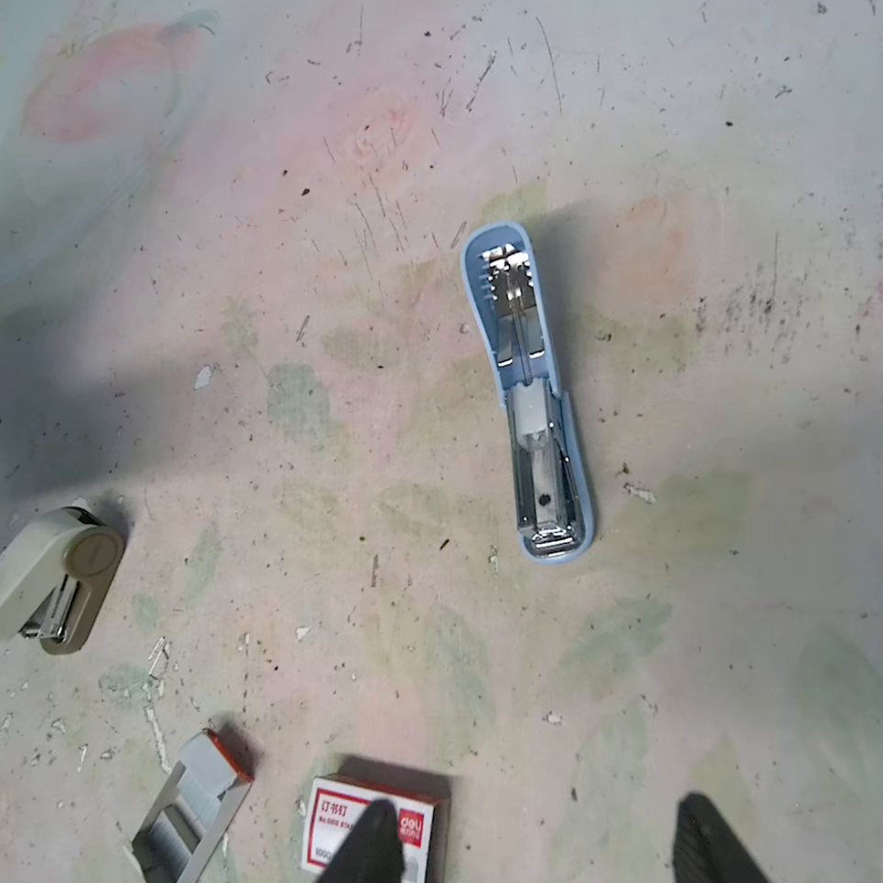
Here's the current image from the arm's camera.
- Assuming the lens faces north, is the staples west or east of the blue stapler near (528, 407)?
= west
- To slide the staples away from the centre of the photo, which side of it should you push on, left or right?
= right
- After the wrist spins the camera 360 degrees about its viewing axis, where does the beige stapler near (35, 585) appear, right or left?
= left
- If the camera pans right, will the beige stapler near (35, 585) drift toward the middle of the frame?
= no
